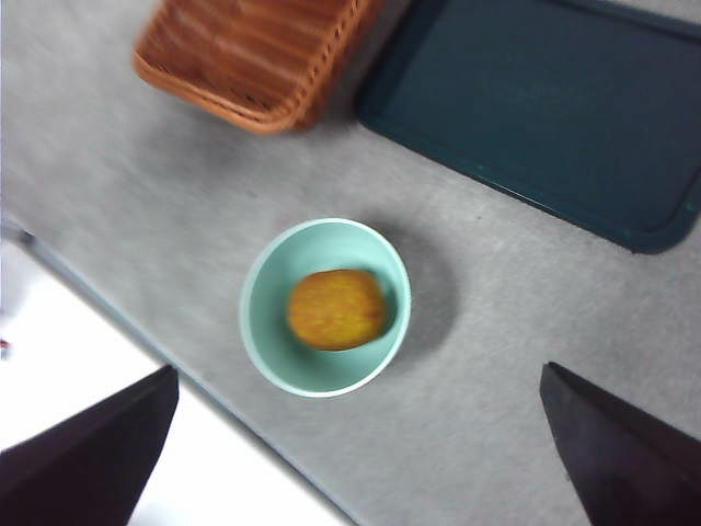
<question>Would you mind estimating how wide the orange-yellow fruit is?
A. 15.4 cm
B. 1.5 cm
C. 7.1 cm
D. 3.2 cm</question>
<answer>C. 7.1 cm</answer>
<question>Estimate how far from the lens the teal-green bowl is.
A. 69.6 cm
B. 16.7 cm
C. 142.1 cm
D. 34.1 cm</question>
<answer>D. 34.1 cm</answer>
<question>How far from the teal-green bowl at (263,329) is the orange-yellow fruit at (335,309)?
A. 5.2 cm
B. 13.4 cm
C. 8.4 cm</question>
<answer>A. 5.2 cm</answer>
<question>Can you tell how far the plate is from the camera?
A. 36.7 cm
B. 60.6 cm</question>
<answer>A. 36.7 cm</answer>
